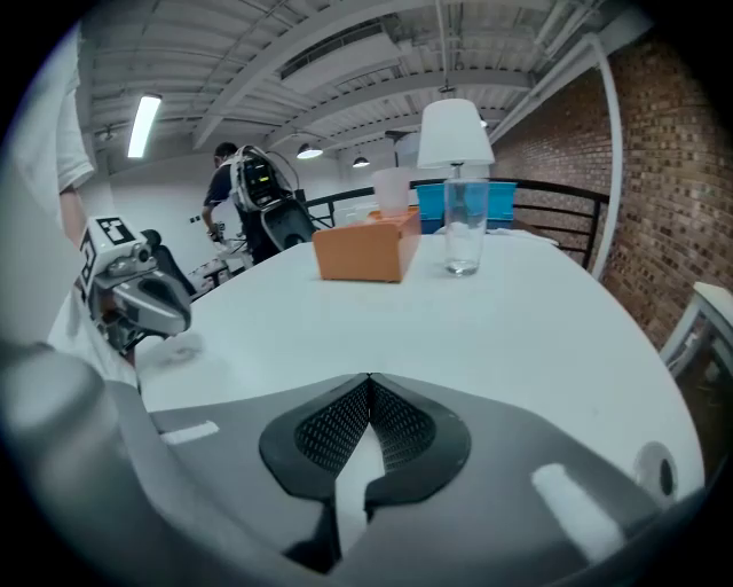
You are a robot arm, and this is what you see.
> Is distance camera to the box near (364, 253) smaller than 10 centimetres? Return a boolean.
false
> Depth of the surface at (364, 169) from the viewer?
roughly 438.2 centimetres
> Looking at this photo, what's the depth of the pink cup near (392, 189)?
roughly 30.7 centimetres
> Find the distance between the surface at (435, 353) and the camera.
roughly 13.3 centimetres
